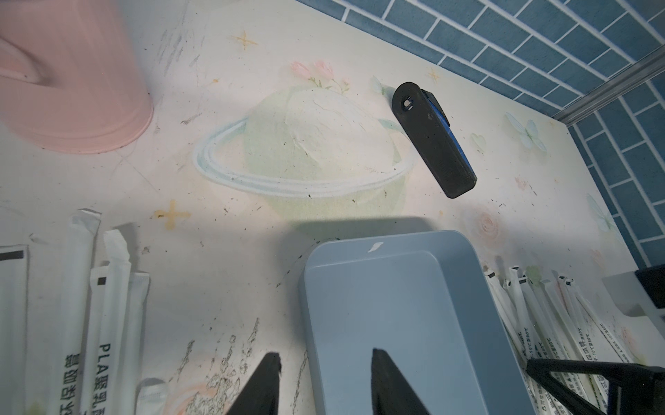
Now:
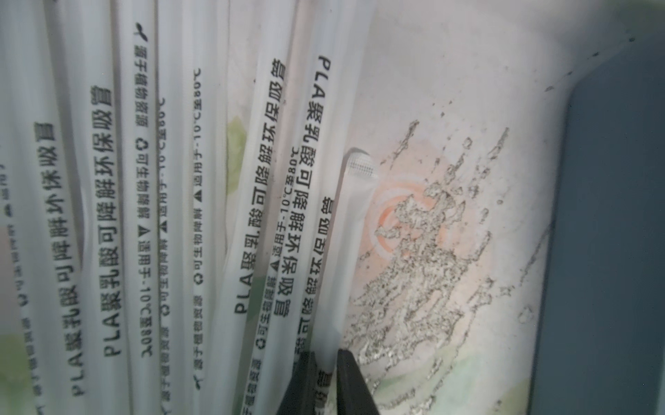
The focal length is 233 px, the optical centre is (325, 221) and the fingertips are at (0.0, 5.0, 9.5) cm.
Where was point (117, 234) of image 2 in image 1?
out of view
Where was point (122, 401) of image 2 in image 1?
out of view
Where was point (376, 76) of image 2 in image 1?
[156, 324]
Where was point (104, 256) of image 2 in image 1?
out of view
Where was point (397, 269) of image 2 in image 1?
out of view
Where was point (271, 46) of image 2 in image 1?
[65, 347]
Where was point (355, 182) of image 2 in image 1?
[147, 408]
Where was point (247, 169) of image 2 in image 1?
out of view
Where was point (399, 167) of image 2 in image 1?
[184, 377]
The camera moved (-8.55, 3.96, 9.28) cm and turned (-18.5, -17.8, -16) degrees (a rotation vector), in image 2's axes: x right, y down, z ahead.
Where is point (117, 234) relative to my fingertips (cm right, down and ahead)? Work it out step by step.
In image 1: out of view, so can't triangulate
Depth by eye ~ 8.7 cm
Right of the camera = (x - centre x) * depth / focal length = (117 - 325) * 8.7 / 233 = -7.8 cm
Down from the camera = (y - centre y) * depth / focal length = (234 - 221) * 8.7 / 233 = 0.5 cm
Offset = (right, down, depth) - fingertips = (-7.8, 0.5, 8.7) - (0.0, 5.0, 9.5) = (-7.8, -4.5, -0.8) cm
Between the fingers? no
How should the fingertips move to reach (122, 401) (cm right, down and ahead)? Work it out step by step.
In image 1: out of view, so can't triangulate
Depth by eye ~ 8.5 cm
Right of the camera ~ -7.4 cm
Down from the camera ~ 6.2 cm
Offset = (right, down, depth) - fingertips = (-7.4, 6.2, 8.5) - (0.0, 5.0, 9.5) = (-7.4, 1.2, -1.0) cm
Between the fingers? no
